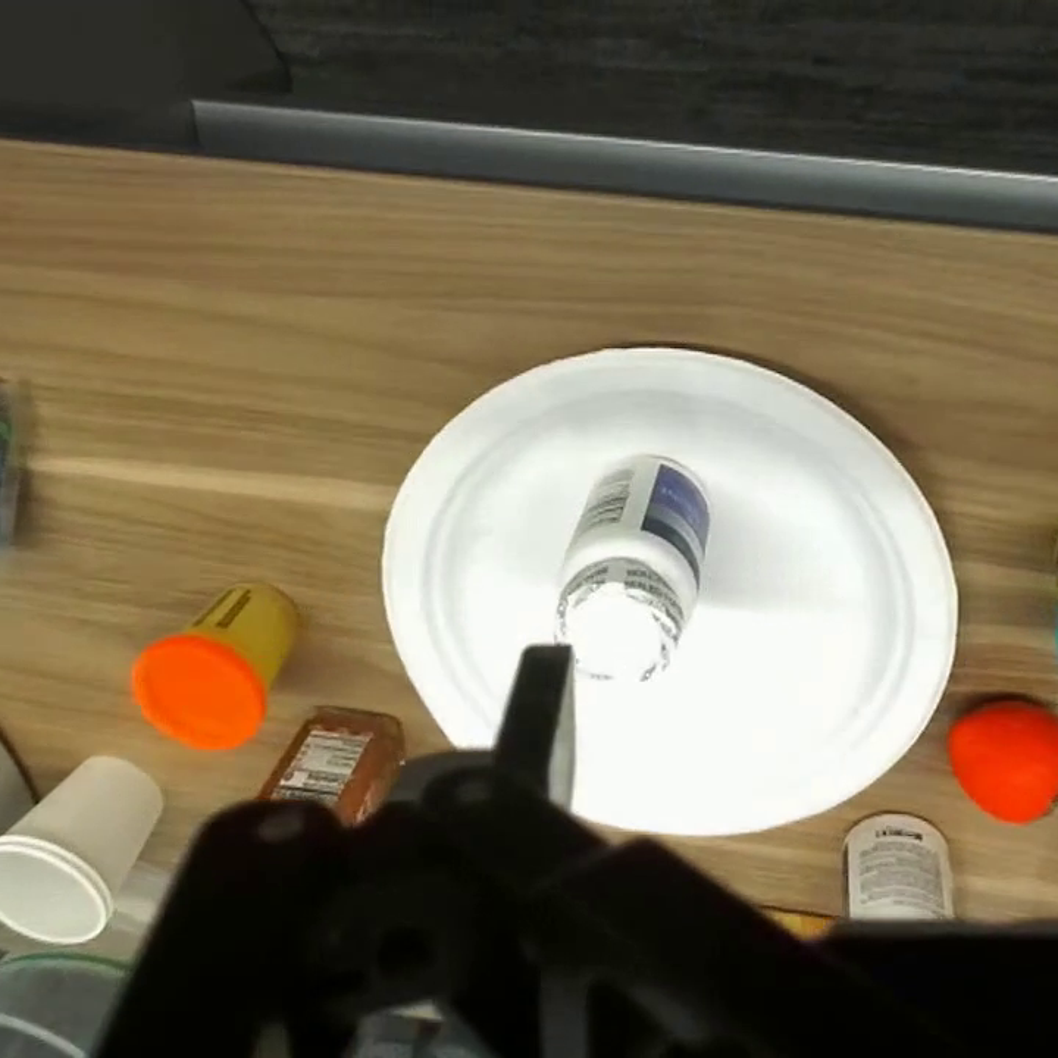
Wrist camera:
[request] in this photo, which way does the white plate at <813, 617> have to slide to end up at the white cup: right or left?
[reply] Left
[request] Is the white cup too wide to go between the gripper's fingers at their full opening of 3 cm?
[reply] Yes
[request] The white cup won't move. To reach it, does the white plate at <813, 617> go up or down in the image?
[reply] Down
